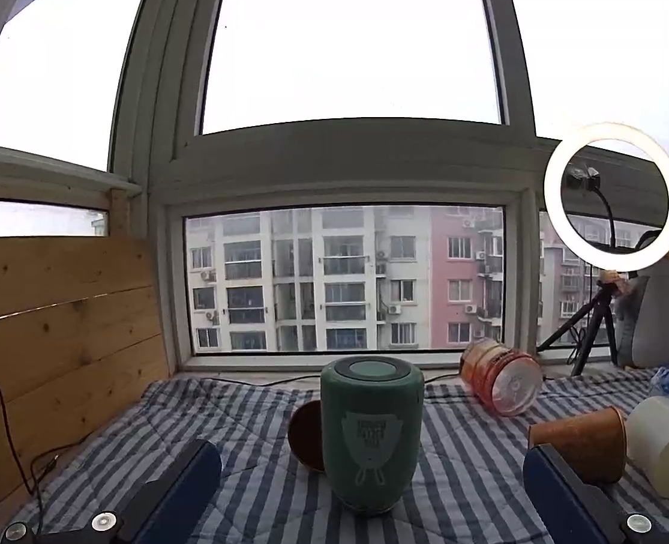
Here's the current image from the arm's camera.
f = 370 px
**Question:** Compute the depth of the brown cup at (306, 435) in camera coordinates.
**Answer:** 335mm

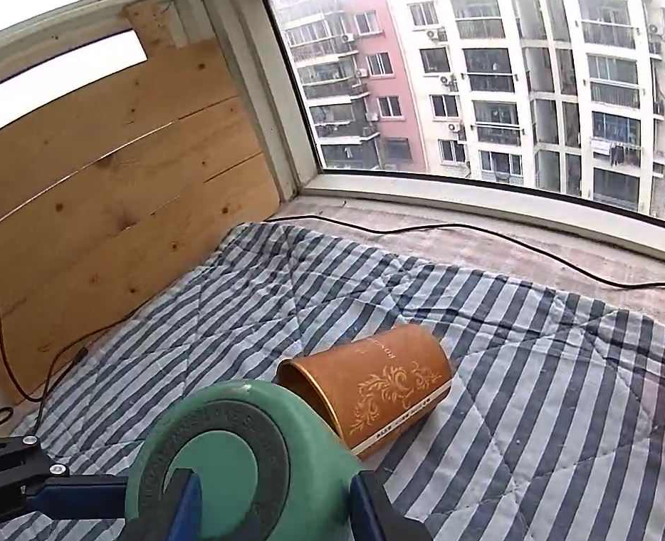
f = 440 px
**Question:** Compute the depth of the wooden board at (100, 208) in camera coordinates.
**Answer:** 453mm

